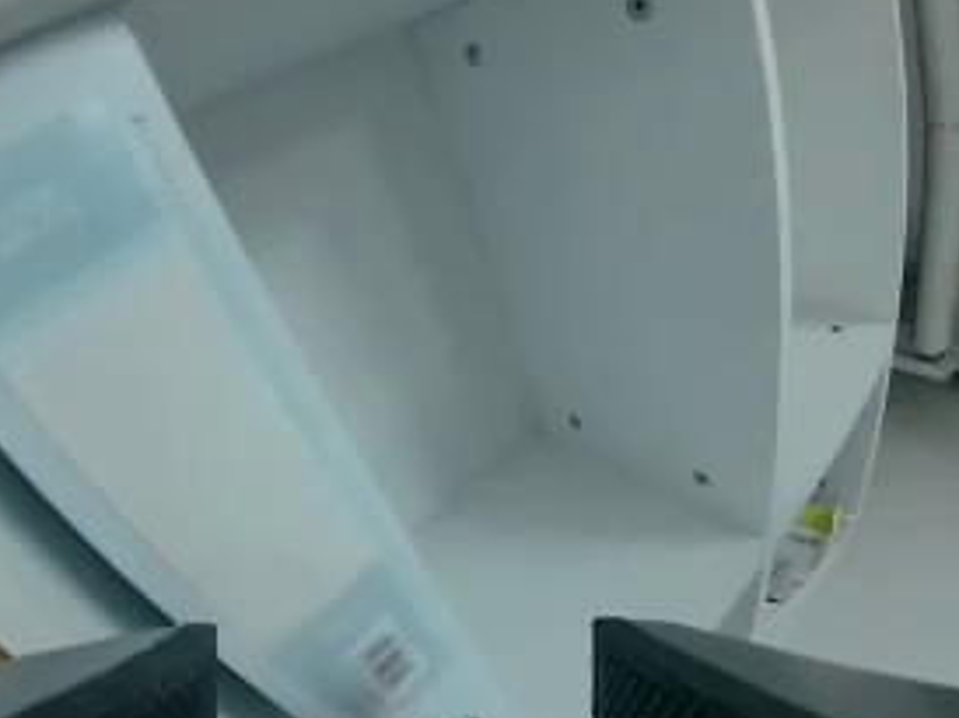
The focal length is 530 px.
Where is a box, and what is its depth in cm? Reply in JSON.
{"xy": [117, 373], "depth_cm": 8.6}
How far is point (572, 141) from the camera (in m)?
0.289
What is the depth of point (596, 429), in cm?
43.5
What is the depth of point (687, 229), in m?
0.259
